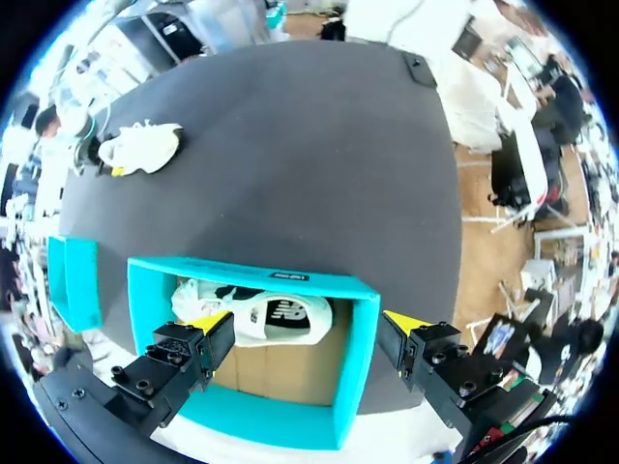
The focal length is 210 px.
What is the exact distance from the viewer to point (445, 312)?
33.6cm

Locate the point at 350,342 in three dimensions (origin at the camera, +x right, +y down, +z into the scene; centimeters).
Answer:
(7.2, 17.8, 30.7)

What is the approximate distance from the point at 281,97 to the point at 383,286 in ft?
1.48

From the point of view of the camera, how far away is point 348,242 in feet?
1.17

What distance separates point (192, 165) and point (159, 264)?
0.821 feet

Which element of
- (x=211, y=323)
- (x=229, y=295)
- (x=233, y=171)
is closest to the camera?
(x=211, y=323)

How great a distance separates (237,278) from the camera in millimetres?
224

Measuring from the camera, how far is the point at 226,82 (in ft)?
1.29

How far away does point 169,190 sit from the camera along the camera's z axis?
38.3 centimetres

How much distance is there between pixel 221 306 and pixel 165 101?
61.4 centimetres

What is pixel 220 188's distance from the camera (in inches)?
14.76

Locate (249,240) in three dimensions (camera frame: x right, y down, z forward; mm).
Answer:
(-107, 6, 365)

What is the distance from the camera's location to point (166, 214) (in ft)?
1.25

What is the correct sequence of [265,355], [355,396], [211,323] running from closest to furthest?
[211,323], [355,396], [265,355]

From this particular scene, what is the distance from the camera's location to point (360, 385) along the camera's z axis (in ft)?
0.68

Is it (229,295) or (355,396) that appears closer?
(355,396)

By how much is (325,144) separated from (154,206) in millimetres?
413

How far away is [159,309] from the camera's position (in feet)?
0.99

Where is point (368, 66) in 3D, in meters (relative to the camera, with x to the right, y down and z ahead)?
(0.157, -0.445, 0.377)

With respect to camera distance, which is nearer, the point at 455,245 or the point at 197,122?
the point at 455,245

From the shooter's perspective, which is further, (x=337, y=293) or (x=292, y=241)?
(x=292, y=241)

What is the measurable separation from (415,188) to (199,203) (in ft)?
1.43

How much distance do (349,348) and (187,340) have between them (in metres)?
0.31
